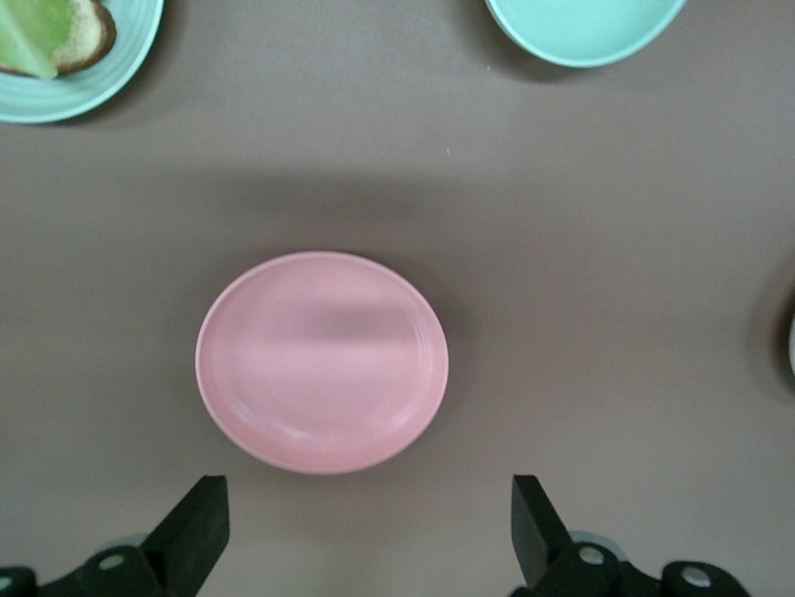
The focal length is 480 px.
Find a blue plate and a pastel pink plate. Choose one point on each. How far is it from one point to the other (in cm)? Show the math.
Blue plate: at (29, 100), depth ≈ 30.3 cm
Pastel pink plate: at (321, 351), depth ≈ 40.1 cm
Gap in the image plane ≈ 23.9 cm
Depth gap = 40.1 − 30.3 = 9.8 cm
Straight-line distance = √(gap in the image plane² + depth gap²) = √(23.9² + 9.8²) = 25.8 cm
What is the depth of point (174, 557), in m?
0.116
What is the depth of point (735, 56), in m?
0.345
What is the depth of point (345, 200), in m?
0.359
